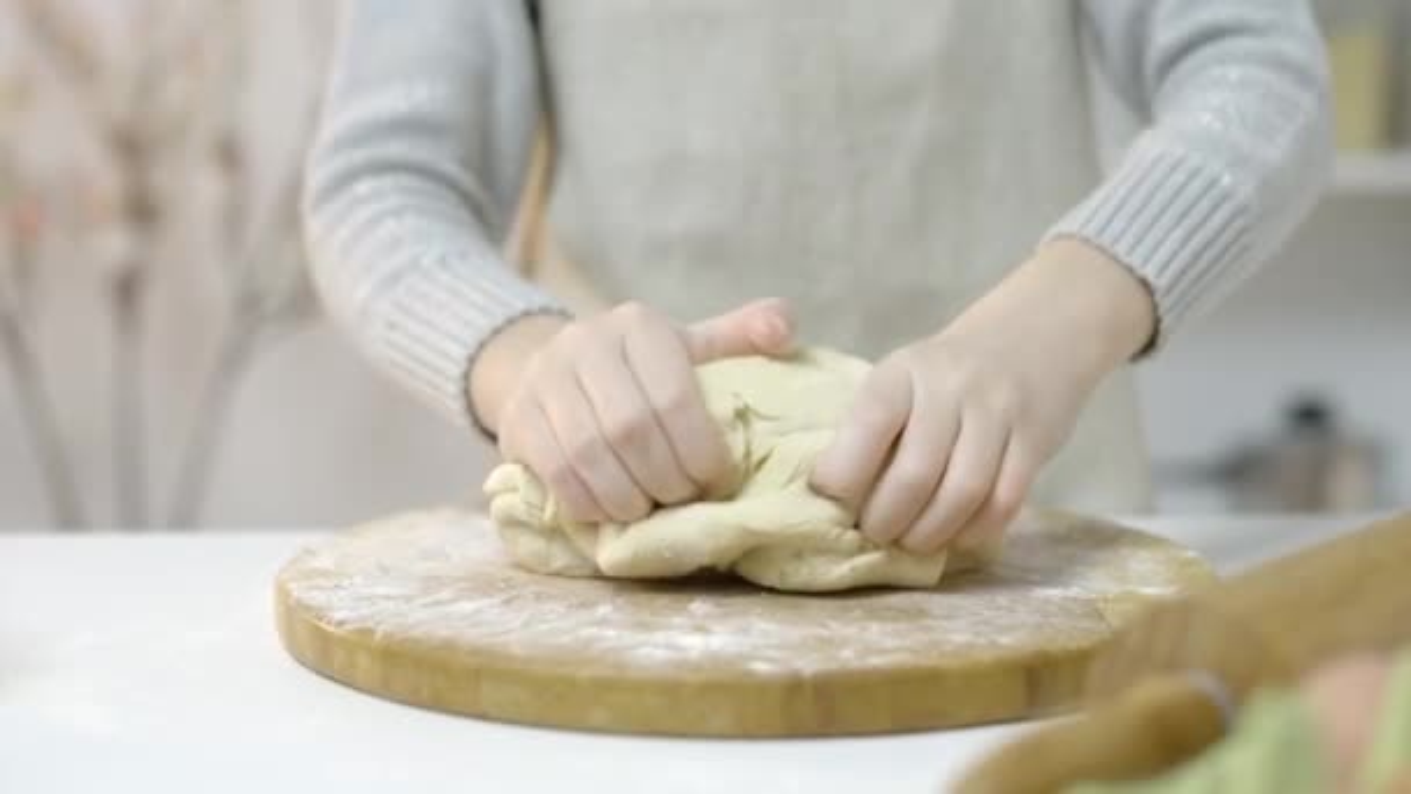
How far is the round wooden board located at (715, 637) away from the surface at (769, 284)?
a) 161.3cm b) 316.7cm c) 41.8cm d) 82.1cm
c

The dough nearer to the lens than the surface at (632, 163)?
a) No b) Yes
b

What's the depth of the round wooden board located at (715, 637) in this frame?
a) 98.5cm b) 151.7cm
a

